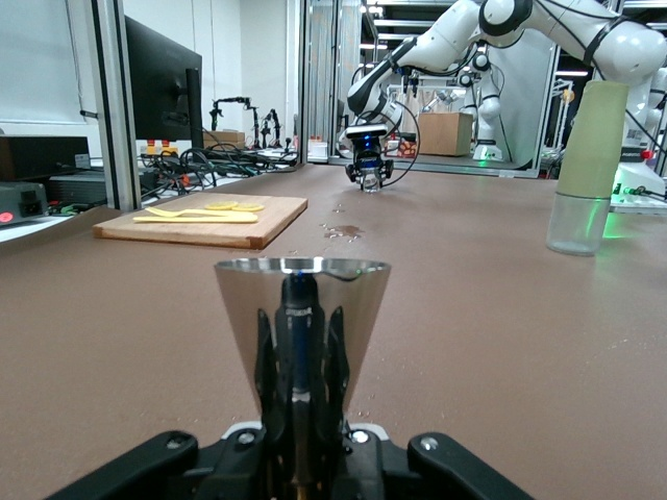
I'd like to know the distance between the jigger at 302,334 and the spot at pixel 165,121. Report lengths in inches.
54.5in

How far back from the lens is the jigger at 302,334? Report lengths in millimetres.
102mm

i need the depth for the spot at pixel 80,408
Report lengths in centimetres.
22.3cm

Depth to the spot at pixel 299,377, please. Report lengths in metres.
0.103m

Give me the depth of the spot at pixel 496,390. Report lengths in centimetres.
25.7cm

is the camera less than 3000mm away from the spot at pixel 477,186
Yep

